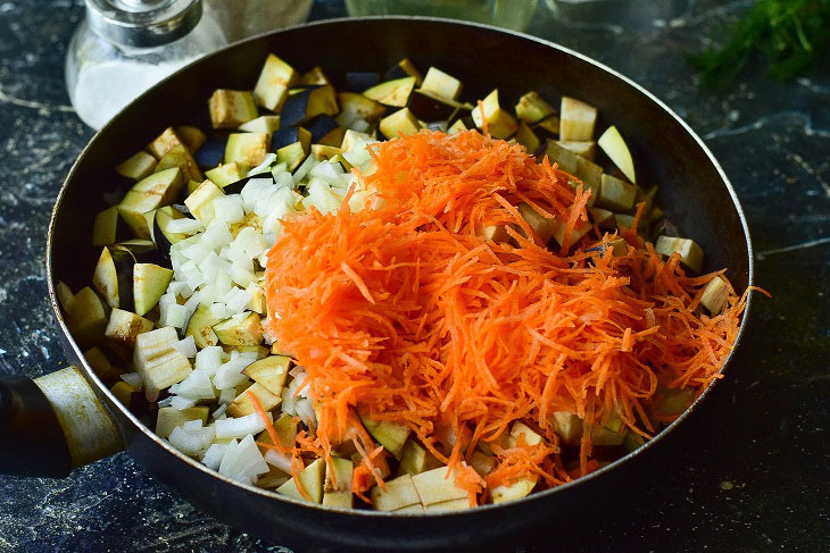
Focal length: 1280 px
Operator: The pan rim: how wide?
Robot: 0.244 m
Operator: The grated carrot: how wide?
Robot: 0.174 m
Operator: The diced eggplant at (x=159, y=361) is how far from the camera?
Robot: 0.495 m
